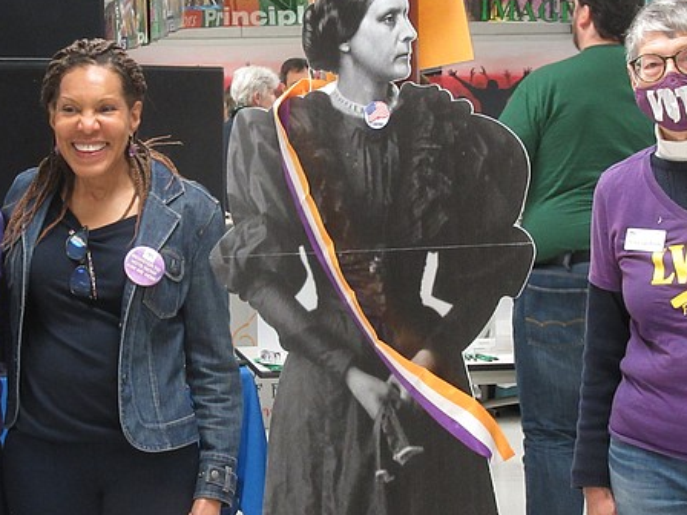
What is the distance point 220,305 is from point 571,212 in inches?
43.2

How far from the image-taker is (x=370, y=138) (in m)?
2.45

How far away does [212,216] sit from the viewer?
240cm

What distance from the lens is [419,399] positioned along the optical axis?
249 cm

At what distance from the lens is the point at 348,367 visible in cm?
248

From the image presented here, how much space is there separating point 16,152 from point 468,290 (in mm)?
1514

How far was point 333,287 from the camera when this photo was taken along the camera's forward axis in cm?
246

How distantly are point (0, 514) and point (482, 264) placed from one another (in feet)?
3.28

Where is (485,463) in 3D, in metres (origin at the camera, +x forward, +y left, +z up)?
(2.52, -0.27, -0.40)

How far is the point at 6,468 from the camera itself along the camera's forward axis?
2.32 m

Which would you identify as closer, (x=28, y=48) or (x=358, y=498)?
(x=358, y=498)

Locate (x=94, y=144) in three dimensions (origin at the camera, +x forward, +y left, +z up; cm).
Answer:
(228, 44, 20)

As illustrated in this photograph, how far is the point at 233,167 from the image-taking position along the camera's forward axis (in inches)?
96.6

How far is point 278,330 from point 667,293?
0.74 metres

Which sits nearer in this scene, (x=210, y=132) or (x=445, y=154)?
(x=445, y=154)

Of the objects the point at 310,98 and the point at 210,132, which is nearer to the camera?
the point at 310,98

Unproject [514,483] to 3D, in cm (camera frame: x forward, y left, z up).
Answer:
(542, -70, -93)

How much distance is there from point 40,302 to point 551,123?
1.39 metres

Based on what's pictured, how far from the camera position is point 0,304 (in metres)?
2.40

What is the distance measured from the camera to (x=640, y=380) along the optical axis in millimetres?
2183

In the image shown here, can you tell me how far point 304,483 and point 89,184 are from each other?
0.71 meters
